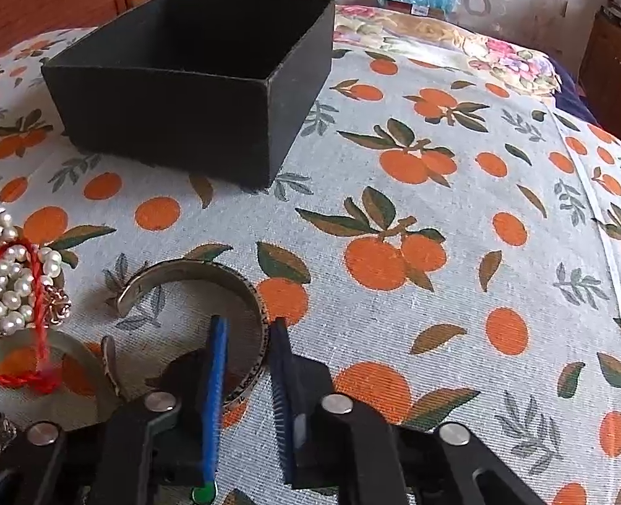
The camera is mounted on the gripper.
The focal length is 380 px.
- If I drew a straight line from the silver cuff seen at [187, 272] to the bedspread seen at [435, 220], how long would it be, in mm?
- 112 mm.
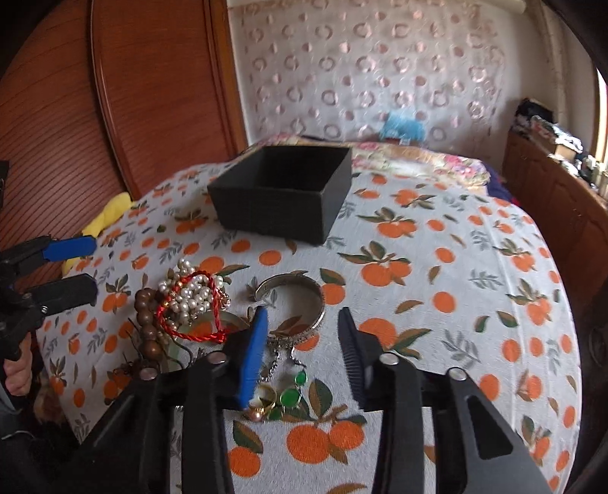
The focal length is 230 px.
- If I drew a straight line from the spot at [254, 207] to the spot at [321, 342], how long would it be, in mm?
- 140 mm.
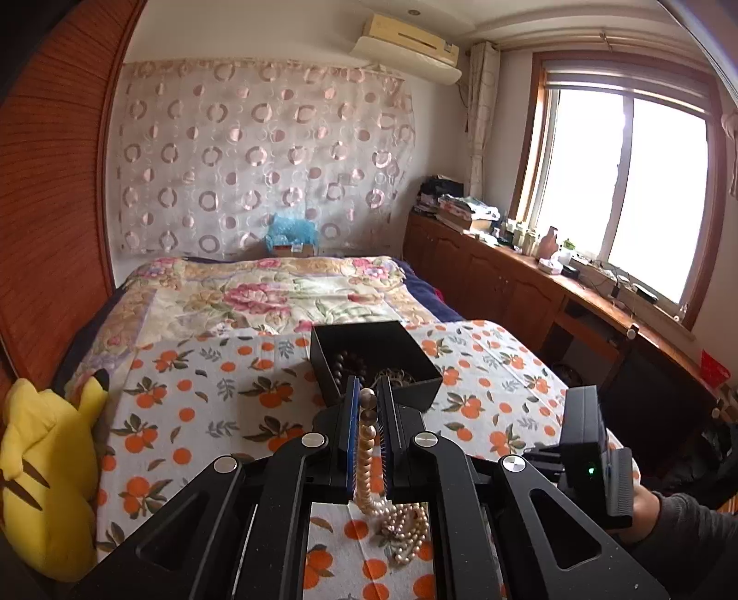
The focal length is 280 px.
- If I drew a straight line from the spot at [502, 100] to the spot at [453, 118], how long would it be, in mm?
- 493 mm.
